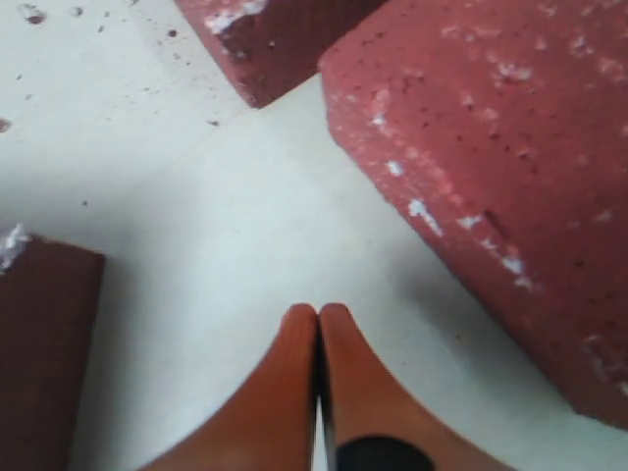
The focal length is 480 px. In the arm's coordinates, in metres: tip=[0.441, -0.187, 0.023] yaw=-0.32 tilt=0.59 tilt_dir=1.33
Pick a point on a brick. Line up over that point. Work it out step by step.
Brick: at (510, 147)
Going straight down, the gripper lands at: (323, 338)
Error right in the picture ≈ 0.046 m
Error up in the picture ≈ 0.046 m
Picture right, in the arm's axes = (cos(yaw), sin(yaw)) = (cos(-0.32), sin(-0.32)) = (0.949, -0.315)
Picture up, in the arm's axes = (-sin(yaw), cos(yaw)) = (0.315, 0.949)
Move = error right * picture right + error up * picture up = 0.046 * (0.949, -0.315) + 0.046 * (0.315, 0.949) = (0.058, 0.029) m
Target = tip + move = (0.441, -0.187) + (0.058, 0.029) = (0.499, -0.158) m
Length of the move = sqrt(0.058^2 + 0.029^2) = 0.065 m
Lined up before moving (within 0.02 m)? 0.065 >= 0.02, so no
